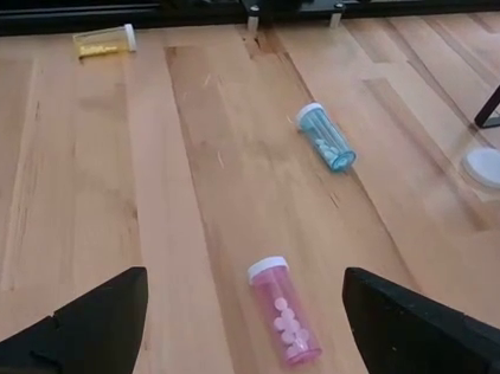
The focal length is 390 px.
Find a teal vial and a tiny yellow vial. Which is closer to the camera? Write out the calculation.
Teal vial: pixel (326, 136), depth ~ 33.2 cm
Tiny yellow vial: pixel (104, 42), depth ~ 42.0 cm
Comparison: 33.2 < 42.0
Closer to the camera: teal vial
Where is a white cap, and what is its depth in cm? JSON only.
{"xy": [492, 167], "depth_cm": 33.0}
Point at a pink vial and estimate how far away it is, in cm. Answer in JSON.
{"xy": [284, 310], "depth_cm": 24.1}
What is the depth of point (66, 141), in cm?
33.2
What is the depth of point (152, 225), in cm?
28.3
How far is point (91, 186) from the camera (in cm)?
30.3
